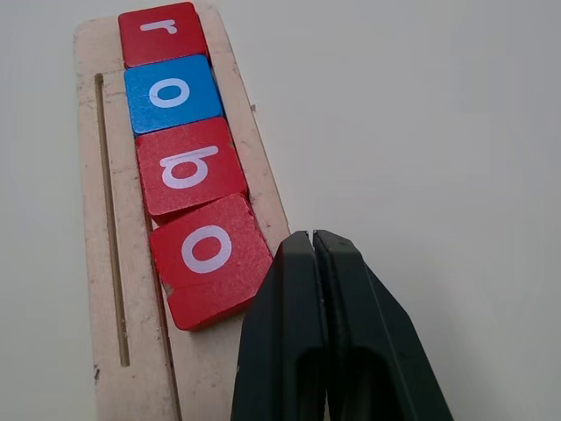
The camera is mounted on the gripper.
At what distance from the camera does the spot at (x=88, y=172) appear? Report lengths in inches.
4.6 in
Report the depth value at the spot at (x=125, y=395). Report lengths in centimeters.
8.6 cm
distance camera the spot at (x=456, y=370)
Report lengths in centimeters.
9.9 cm
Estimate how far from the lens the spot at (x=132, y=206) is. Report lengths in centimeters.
11.1 cm
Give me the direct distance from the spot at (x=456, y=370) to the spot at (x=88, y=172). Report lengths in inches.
5.2 in
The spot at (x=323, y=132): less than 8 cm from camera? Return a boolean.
false
